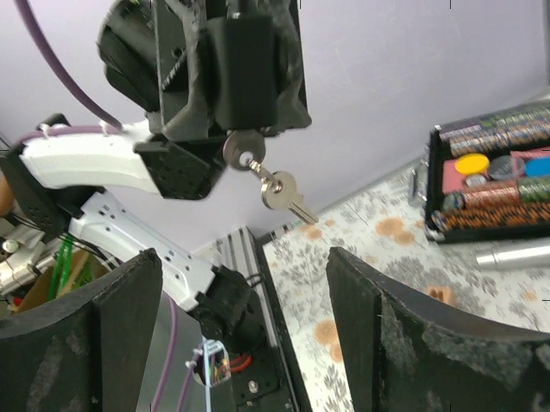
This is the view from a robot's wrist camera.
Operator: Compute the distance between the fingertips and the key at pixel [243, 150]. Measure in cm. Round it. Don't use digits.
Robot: four centimetres
